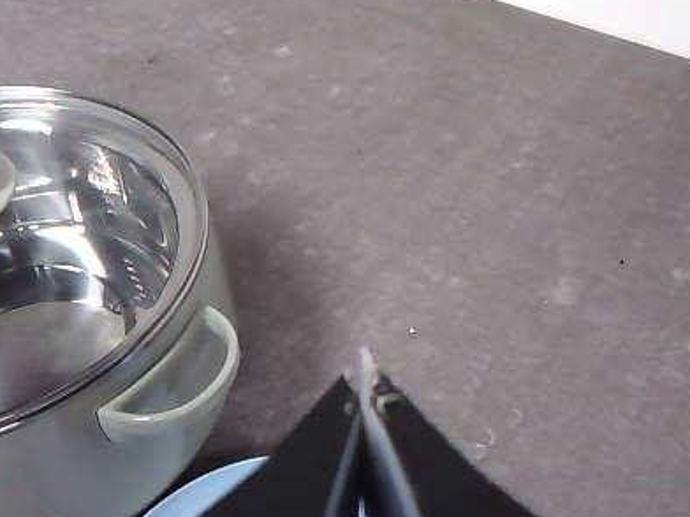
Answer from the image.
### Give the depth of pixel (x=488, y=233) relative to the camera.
Pixel (x=488, y=233) appears at a camera distance of 0.595 metres.

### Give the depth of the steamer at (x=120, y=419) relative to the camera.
The steamer at (x=120, y=419) appears at a camera distance of 0.346 metres.

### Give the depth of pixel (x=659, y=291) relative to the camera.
Pixel (x=659, y=291) appears at a camera distance of 0.555 metres.

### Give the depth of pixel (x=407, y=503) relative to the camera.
Pixel (x=407, y=503) appears at a camera distance of 0.088 metres.

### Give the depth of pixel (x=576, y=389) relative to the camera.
Pixel (x=576, y=389) appears at a camera distance of 0.500 metres.

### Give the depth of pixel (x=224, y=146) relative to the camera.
Pixel (x=224, y=146) appears at a camera distance of 0.665 metres.

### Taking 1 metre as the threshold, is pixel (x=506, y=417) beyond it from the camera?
no

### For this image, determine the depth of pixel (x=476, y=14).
Pixel (x=476, y=14) has a depth from the camera of 0.814 metres.

